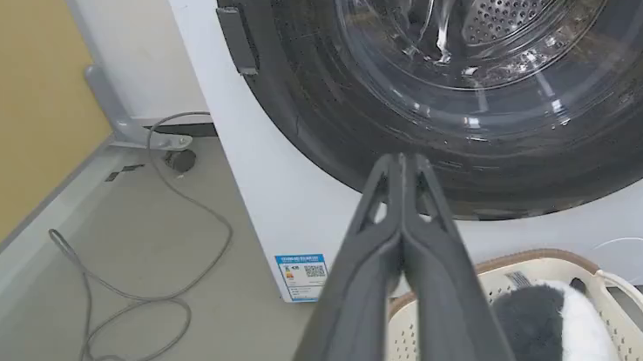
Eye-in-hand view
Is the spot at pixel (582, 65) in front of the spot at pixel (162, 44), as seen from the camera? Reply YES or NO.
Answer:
YES
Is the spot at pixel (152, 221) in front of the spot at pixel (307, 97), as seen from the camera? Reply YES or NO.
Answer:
NO
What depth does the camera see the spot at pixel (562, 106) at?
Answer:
approximately 41.1 centimeters
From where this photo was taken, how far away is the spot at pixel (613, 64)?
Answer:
approximately 37.2 centimeters
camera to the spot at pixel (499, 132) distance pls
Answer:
approximately 43.9 centimeters
